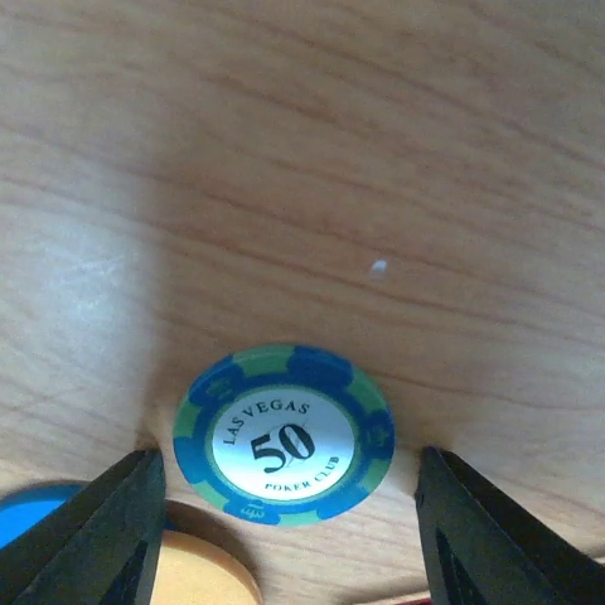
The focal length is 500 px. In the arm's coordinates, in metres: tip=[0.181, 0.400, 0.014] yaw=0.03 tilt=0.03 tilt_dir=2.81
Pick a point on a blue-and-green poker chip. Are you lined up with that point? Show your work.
Blue-and-green poker chip: at (285, 435)
Where the gripper would land: (290, 476)
Offset right in the picture ~ -0.002 m
Offset up in the picture ~ 0.013 m
Picture right, in the arm's axes = (cos(yaw), sin(yaw)) = (cos(0.03), sin(0.03)) = (1.000, 0.030)
Picture up, in the arm's axes = (-sin(yaw), cos(yaw)) = (-0.030, 1.000)
Move = offset right * picture right + offset up * picture up = -0.002 * (1.000, 0.030) + 0.013 * (-0.030, 1.000) = (-0.002, 0.013) m
Target = tip + move = (0.181, 0.400) + (-0.002, 0.013) = (0.179, 0.413) m
Distance to move = sqrt((-0.002)**2 + 0.013**2) = 0.013 m
Lined up (within 0.02 m)? 0.013 < 0.02, so yes
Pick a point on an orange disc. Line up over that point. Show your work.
Orange disc: at (203, 570)
Where the gripper would land: (290, 476)
Offset right in the picture ~ -0.018 m
Offset up in the picture ~ -0.017 m
Picture right, in the arm's axes = (cos(yaw), sin(yaw)) = (cos(0.03), sin(0.03)) = (1.000, 0.030)
Picture up, in the arm's axes = (-sin(yaw), cos(yaw)) = (-0.030, 1.000)
Move = offset right * picture right + offset up * picture up = -0.018 * (1.000, 0.030) + (-0.017) * (-0.030, 1.000) = (-0.017, -0.018) m
Target = tip + move = (0.181, 0.400) + (-0.017, -0.018) = (0.164, 0.382) m
Distance to move = sqrt((-0.017)**2 + (-0.018)**2) = 0.025 m
Lined up before the move (within 0.02 m)? 0.025 >= 0.02, so no
